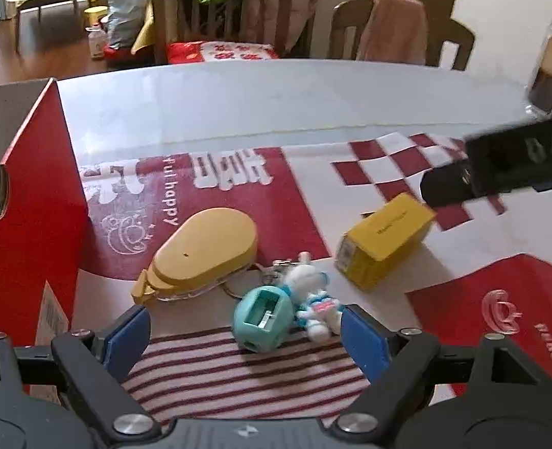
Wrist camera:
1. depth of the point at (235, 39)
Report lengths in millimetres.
Its depth is about 1595 mm.
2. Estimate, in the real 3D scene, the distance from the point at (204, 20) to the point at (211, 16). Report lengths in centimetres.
Around 7.4 cm, point to point.
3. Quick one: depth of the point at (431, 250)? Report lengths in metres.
That's 0.271 m.
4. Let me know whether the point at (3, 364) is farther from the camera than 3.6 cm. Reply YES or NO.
YES
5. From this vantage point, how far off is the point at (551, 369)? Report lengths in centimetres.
The point at (551, 369) sits about 19.9 cm away.
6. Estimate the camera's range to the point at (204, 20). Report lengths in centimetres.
About 155.5 cm.
